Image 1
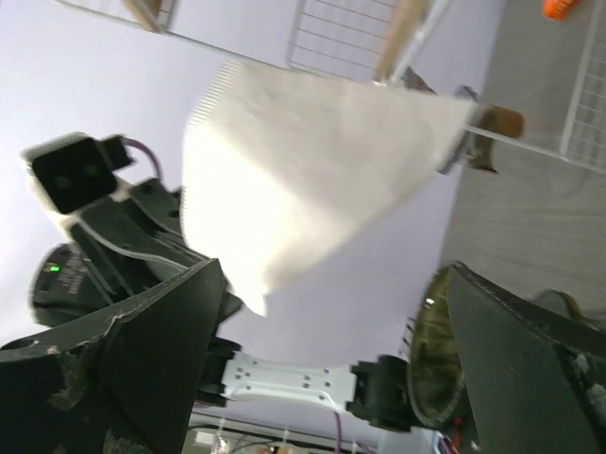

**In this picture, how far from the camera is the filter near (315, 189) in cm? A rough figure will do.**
about 15 cm

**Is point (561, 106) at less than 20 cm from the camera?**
no

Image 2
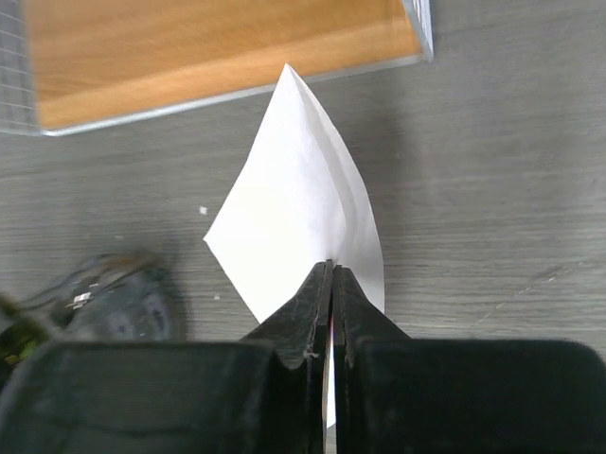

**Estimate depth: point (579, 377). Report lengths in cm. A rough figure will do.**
about 3 cm

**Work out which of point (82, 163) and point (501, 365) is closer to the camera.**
point (501, 365)

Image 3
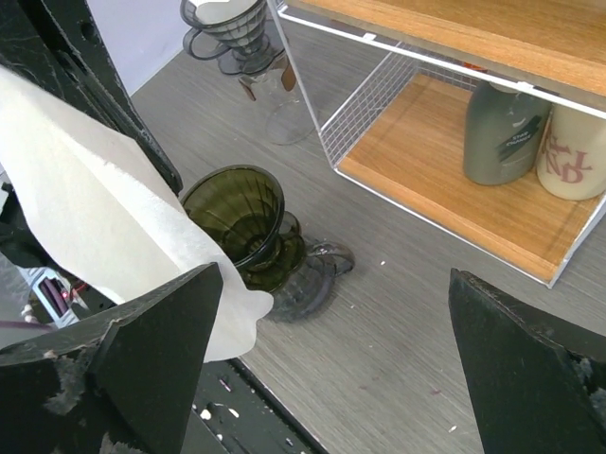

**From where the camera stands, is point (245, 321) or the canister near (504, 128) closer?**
point (245, 321)

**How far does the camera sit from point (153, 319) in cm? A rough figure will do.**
about 10 cm

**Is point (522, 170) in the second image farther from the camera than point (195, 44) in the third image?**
no

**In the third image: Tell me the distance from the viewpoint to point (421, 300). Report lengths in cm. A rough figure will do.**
about 44 cm

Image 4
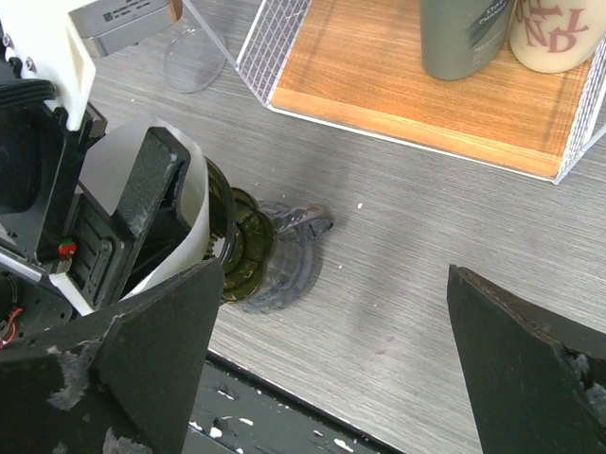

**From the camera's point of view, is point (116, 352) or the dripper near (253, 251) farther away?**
the dripper near (253, 251)

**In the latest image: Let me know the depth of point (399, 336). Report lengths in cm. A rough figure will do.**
about 37 cm

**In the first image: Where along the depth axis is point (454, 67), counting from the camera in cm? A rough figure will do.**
about 80 cm

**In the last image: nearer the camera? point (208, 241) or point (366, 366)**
point (208, 241)

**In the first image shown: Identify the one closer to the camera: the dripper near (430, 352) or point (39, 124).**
the dripper near (430, 352)

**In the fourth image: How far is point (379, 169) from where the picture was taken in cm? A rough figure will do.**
about 40 cm

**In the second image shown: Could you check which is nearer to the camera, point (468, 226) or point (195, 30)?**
point (468, 226)

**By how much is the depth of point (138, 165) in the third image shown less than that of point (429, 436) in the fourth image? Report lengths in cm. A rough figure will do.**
17 cm

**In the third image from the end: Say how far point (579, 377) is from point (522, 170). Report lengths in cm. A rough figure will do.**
about 21 cm

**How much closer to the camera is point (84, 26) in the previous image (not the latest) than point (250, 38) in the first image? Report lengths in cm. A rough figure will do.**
60 cm

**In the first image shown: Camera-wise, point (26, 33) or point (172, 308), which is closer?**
point (172, 308)

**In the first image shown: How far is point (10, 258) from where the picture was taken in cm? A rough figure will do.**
about 82 cm

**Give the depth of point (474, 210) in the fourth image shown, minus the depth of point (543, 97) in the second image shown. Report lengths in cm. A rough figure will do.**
16 cm

